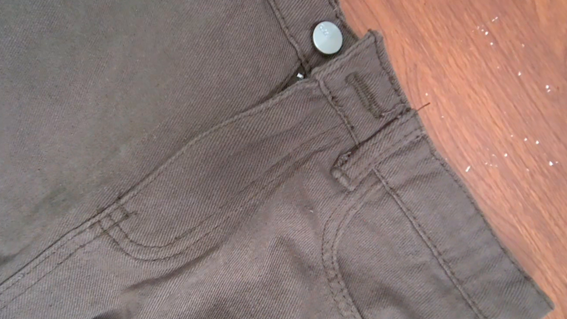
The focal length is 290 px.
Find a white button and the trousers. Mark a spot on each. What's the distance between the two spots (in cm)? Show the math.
White button: pixel (327, 38), depth ≈ 15.9 cm
Trousers: pixel (125, 166), depth ≈ 16.6 cm
Offset across the image ≈ 13.1 cm
Depth offset = 16.6 - 15.9 = 0.7 cm
Straight-line distance = √(offset across the image² + depth offset²) = √(13.1² + 0.7²) = 13.1 cm
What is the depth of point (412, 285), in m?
0.170
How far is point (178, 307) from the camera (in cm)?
16.8
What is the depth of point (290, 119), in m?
0.160
